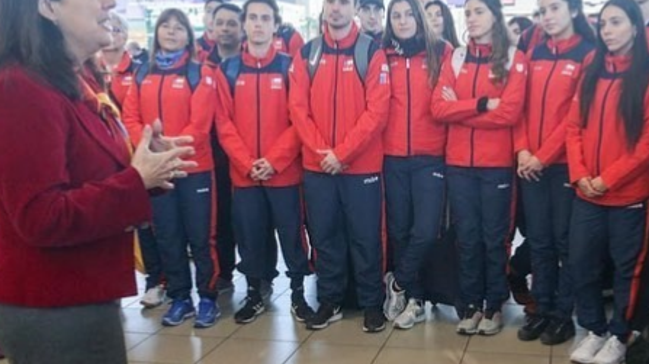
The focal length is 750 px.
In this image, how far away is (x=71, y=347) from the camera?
1598 millimetres

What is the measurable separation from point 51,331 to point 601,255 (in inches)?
101

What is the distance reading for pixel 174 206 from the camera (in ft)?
13.8

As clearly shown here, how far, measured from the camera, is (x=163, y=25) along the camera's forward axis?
4190mm

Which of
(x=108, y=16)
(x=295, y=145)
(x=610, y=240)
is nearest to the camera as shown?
(x=108, y=16)

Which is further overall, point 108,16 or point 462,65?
point 462,65

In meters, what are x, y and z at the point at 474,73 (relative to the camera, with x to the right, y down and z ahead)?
(0.74, -0.54, 3.71)

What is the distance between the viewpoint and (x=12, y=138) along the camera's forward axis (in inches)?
58.9

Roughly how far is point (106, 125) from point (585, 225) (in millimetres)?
2318

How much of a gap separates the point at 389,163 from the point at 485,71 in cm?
68

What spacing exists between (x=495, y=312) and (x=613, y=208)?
0.90 m

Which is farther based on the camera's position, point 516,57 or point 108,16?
point 516,57

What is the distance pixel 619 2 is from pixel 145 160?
2.34m

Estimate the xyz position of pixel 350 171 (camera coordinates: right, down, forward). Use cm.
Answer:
(14, -5, 390)

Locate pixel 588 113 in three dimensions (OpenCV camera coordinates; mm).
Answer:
(1179, -304, 3281)

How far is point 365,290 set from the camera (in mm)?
3982

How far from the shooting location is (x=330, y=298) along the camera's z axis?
13.3ft

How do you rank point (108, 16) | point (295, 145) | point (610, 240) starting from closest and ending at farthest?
point (108, 16) < point (610, 240) < point (295, 145)

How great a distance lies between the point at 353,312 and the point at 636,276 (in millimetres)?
1609

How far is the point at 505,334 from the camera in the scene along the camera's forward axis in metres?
3.76

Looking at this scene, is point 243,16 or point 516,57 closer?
point 516,57

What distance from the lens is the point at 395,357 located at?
352 cm

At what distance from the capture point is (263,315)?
167 inches
